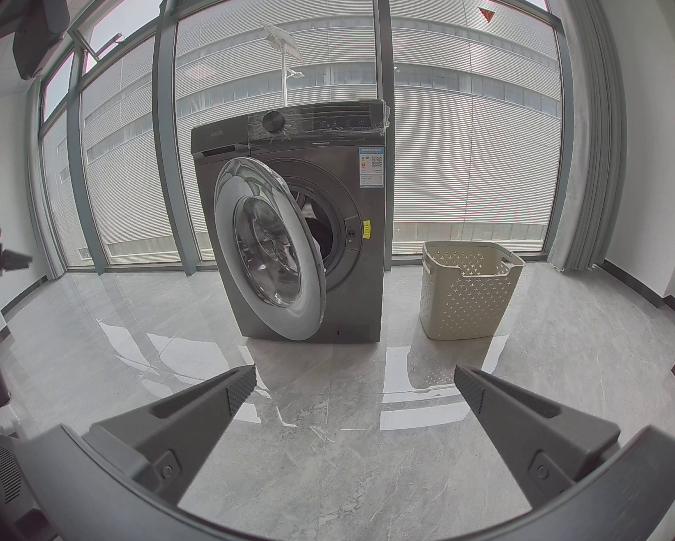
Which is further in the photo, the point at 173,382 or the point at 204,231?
the point at 204,231

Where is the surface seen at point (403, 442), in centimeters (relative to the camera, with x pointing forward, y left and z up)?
(48.4, -17.5, -48.3)

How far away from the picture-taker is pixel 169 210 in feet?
4.156

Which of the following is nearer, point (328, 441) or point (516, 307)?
point (328, 441)

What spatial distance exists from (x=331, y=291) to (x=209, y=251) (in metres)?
1.350

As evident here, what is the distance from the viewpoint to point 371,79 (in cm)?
96.7

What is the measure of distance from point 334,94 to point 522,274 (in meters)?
1.719

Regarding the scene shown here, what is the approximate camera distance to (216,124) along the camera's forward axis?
498 mm

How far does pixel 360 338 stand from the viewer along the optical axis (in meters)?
0.822

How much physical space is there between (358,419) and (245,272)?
58.9 centimetres

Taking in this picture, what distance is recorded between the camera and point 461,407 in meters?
0.544

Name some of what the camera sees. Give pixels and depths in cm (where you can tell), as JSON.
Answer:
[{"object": "curtain", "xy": [595, 124]}, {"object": "washing machine", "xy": [342, 275], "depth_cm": 69.5}, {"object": "basket", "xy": [468, 290], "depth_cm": 68.1}]

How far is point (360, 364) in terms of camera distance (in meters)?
0.757

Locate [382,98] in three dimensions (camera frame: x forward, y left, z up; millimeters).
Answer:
(912, -229, 904)

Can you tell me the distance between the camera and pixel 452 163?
3.740 ft

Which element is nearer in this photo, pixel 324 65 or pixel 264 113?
pixel 264 113

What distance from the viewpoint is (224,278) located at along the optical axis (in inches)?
29.38

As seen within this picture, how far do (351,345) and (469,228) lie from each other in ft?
3.933
